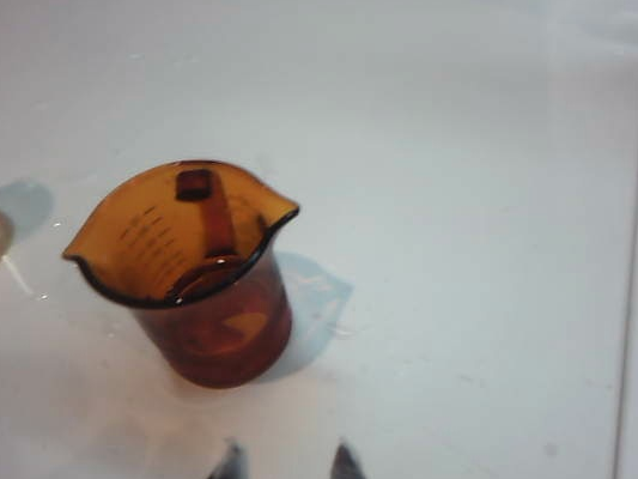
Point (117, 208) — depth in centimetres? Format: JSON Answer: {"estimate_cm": 17.6}
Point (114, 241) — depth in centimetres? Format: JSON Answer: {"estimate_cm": 17.6}
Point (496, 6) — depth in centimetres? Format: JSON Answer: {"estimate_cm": 34.1}
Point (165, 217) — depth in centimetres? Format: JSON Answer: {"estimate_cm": 19.0}
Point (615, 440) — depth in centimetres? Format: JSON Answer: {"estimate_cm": 16.9}
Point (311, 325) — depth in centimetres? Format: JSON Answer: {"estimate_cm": 21.0}
